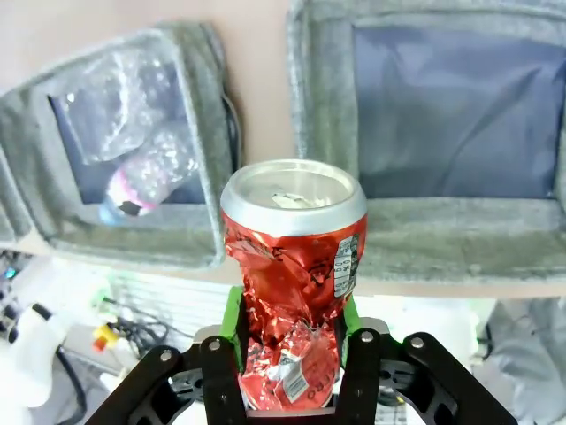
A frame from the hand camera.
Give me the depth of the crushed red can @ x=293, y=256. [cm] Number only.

10.1

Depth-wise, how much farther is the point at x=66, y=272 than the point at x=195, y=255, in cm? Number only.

35.6

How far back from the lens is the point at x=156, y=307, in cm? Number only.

73.3

